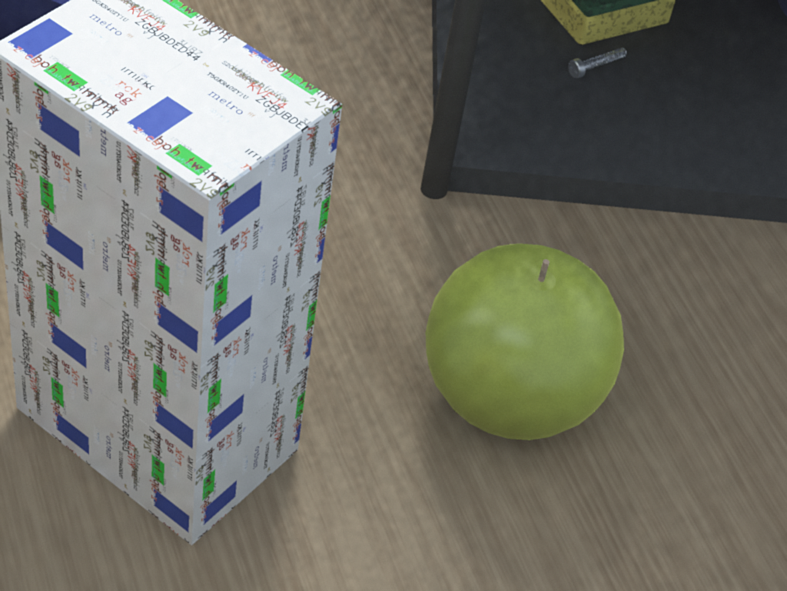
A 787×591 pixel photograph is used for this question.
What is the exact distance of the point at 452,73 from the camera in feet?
2.297

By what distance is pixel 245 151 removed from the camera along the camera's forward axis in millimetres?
491

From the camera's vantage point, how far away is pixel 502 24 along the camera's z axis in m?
0.826

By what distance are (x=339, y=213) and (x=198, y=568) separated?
0.661 feet

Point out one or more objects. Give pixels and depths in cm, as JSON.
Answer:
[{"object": "bolt", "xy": [582, 67], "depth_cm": 79.7}]

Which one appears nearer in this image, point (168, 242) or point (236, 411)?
point (168, 242)

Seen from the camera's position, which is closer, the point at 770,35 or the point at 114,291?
the point at 114,291

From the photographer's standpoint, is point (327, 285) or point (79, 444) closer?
point (79, 444)

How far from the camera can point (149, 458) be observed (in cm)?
59.4

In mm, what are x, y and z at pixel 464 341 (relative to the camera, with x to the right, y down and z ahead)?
(28, 18, 623)

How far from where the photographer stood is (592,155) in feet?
2.514

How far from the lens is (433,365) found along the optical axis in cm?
64.2

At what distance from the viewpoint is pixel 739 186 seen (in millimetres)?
764

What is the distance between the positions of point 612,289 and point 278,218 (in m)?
0.252

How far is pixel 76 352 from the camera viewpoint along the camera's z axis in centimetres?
58.5

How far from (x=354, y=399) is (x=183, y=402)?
0.129m

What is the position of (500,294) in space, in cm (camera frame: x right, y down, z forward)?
(4.1, 0.0, 62.2)

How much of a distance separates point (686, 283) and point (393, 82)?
0.599 ft
